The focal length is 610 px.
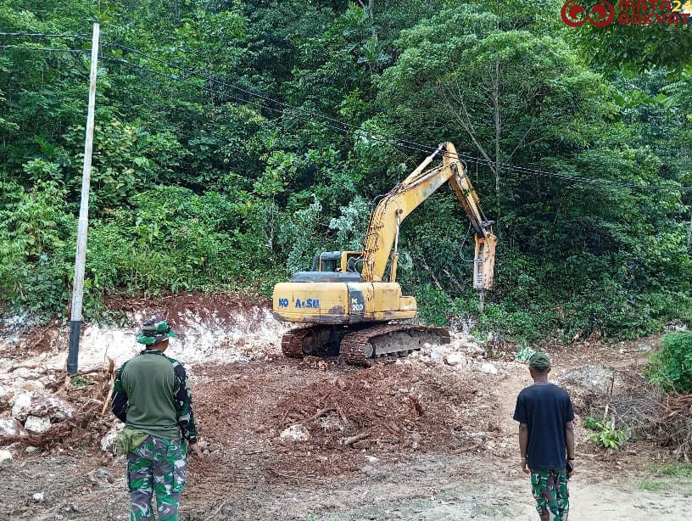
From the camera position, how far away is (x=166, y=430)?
4.36m

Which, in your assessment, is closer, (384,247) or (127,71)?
(384,247)

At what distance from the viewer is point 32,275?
1294cm

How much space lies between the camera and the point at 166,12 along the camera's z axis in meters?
28.1

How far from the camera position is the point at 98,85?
711 inches

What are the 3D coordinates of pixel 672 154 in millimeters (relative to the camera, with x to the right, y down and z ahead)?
(12373, -4038, 23109)

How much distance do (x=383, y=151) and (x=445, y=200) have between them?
247 cm

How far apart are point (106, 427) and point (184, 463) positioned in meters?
3.50

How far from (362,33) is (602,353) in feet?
46.6

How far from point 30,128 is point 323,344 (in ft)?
37.6

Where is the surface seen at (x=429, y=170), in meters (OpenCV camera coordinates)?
(1.87, -2.00, 13.60)

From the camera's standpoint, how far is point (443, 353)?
12688 millimetres

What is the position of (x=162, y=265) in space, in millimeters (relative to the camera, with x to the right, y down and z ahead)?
(-4480, 114, 14859)

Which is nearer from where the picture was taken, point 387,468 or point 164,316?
point 387,468

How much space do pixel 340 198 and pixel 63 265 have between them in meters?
9.23

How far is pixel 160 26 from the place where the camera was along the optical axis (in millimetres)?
26703

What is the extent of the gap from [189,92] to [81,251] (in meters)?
14.1

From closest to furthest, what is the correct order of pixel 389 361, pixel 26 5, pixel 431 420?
pixel 431 420 < pixel 389 361 < pixel 26 5

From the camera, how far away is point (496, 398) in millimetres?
9297

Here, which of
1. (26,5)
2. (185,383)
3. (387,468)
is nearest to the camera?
(185,383)

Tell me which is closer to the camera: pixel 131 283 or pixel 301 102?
pixel 131 283

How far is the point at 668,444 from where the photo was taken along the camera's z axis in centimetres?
724

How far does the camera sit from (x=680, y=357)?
9.21 metres
